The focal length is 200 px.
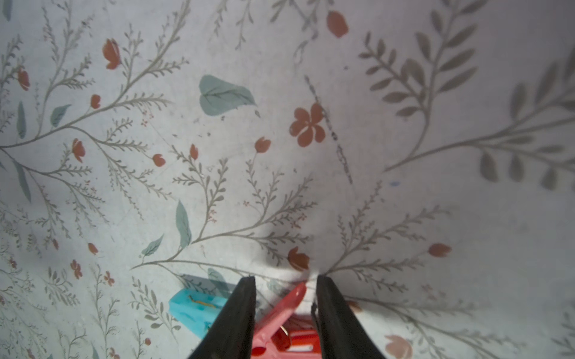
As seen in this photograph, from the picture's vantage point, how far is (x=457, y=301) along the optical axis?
0.257ft

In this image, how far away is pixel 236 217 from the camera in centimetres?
10.9

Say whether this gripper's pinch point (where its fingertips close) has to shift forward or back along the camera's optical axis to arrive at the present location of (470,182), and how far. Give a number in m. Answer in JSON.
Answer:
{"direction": "back", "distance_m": 0.024}

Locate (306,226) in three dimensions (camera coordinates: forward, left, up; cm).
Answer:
(9.6, -1.0, -2.2)

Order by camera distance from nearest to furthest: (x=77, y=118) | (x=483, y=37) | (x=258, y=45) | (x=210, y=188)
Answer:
(x=483, y=37)
(x=258, y=45)
(x=210, y=188)
(x=77, y=118)

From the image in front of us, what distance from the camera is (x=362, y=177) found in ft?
0.274

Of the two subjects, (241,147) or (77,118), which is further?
(77,118)

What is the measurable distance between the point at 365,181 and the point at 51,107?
0.226 metres

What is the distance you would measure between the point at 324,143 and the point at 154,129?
10.1cm

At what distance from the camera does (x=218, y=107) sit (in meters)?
0.101

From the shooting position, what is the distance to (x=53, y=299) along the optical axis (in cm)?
20.5

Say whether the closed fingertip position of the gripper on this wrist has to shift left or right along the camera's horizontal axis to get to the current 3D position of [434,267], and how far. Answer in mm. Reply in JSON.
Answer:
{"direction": "right", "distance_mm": 59}

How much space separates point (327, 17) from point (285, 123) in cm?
4.1

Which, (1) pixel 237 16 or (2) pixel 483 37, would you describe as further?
(1) pixel 237 16

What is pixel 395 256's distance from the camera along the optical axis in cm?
8.4

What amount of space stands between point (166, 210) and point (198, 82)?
0.075 meters

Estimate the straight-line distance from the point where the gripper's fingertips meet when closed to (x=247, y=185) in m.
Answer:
0.051

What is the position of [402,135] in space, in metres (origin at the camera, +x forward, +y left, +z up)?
(0.076, -0.045, 0.015)

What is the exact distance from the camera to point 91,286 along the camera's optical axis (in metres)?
0.175

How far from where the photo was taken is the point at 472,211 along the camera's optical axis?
0.238 ft

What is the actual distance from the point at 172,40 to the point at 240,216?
0.303ft

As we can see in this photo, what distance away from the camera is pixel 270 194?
0.099m

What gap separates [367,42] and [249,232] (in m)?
0.095

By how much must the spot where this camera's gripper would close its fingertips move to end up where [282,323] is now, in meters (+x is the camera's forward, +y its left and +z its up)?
(0.004, 0.002, -0.017)

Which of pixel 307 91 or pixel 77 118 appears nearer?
pixel 307 91

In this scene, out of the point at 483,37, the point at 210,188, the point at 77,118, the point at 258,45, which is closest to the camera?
the point at 483,37

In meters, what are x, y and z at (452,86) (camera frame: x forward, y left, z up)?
(0.069, -0.057, 0.029)
